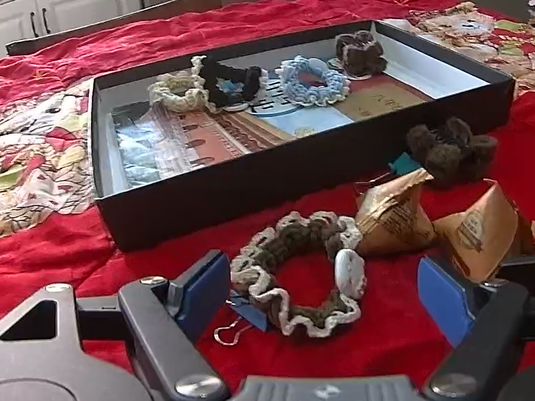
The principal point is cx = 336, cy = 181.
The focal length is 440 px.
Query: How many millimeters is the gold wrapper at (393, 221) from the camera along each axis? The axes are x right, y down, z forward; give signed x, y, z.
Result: (32, 34, 217)
